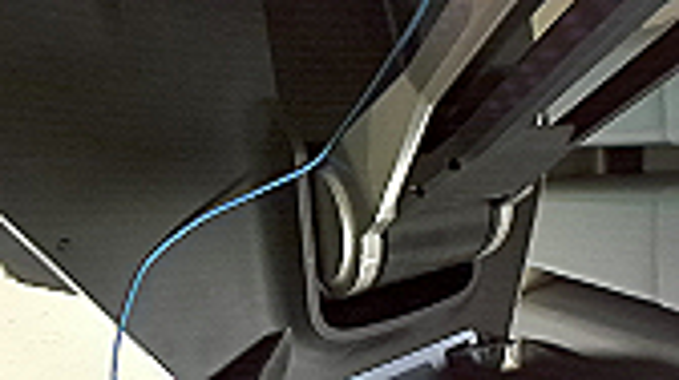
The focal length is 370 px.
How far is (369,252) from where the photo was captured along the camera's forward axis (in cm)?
27.8

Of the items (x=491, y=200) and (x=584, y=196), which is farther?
(x=584, y=196)

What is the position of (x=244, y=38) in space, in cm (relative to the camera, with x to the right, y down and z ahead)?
(-8.6, -13.7, 33.1)

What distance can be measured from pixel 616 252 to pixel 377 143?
71.0 centimetres

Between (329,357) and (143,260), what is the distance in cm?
18.0

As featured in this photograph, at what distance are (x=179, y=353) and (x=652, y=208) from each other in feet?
2.574

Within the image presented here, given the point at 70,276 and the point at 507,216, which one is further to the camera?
the point at 507,216

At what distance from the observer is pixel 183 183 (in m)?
0.298

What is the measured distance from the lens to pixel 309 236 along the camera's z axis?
0.991 feet

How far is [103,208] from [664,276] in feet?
2.800

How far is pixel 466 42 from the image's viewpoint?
0.612 ft

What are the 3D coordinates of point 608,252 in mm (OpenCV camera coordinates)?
(535, 124, 728)

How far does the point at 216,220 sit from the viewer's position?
0.995ft

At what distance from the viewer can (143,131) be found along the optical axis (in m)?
0.291

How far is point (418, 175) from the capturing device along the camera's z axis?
9.56 inches

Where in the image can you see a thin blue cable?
(232, 204)

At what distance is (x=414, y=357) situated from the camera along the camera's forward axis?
389mm

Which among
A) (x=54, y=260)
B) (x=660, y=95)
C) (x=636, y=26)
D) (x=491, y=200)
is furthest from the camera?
(x=660, y=95)
